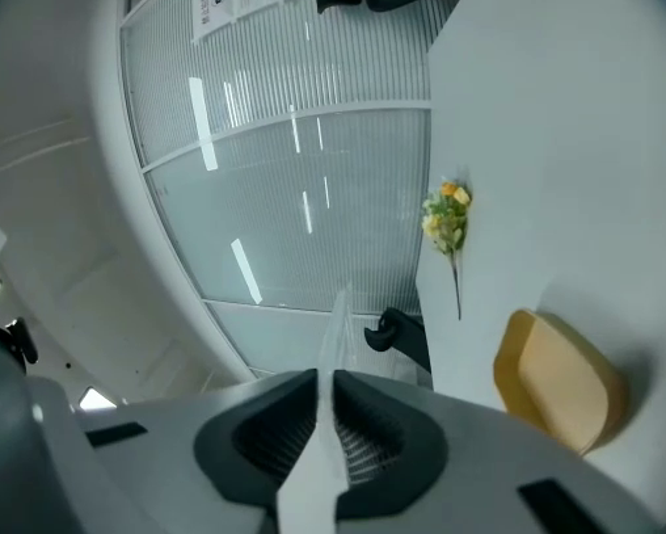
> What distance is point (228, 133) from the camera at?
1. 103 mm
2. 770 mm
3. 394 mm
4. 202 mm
2
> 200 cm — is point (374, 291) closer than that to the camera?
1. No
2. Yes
2
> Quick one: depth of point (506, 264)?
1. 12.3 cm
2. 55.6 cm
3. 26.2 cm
3
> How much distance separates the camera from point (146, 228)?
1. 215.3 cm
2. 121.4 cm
2
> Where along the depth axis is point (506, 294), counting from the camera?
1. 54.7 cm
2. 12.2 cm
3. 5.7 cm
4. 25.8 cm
4
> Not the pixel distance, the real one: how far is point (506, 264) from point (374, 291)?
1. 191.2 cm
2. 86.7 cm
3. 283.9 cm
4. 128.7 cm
2
